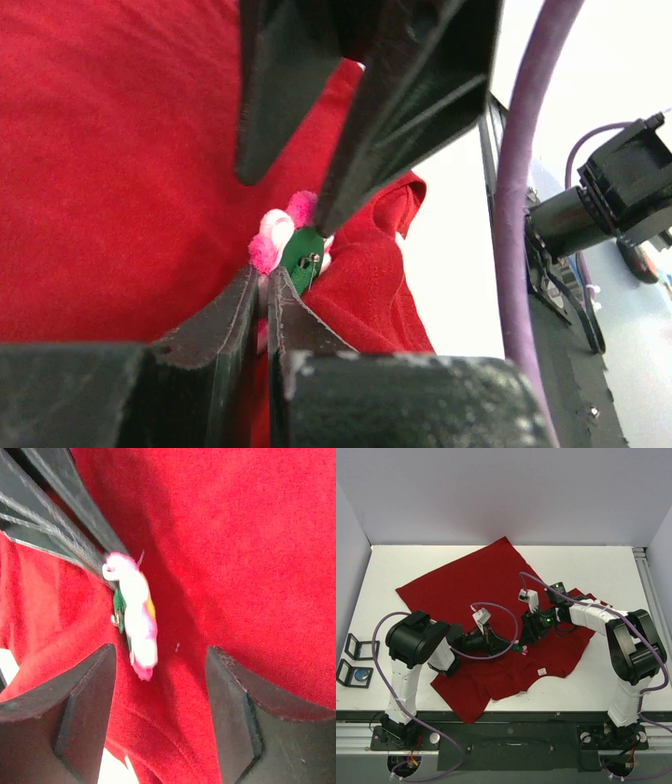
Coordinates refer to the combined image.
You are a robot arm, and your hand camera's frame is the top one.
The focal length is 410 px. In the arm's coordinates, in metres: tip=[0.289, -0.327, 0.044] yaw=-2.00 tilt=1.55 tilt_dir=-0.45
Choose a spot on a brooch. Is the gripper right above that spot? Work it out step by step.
Brooch: at (293, 245)
Spot straight below the gripper: (264, 275)
Error right in the image: about 0.005 m
Error up in the image: about 0.009 m
Image right, in the arm's axes = (cos(yaw), sin(yaw)) = (cos(-2.00), sin(-2.00)) = (-0.416, -0.909)
Image up, in the arm's axes = (-sin(yaw), cos(yaw)) = (0.909, -0.416)
Move = error right * image right + error up * image up = 0.005 * (-0.416, -0.909) + 0.009 * (0.909, -0.416) = (0.006, -0.008) m
Goal = tip + move = (0.289, -0.327) + (0.006, -0.008) = (0.295, -0.335) m
Length of the move = sqrt(0.006^2 + (-0.008)^2) = 0.010 m
Lined up (within 0.02 m)? 0.010 < 0.02, so yes
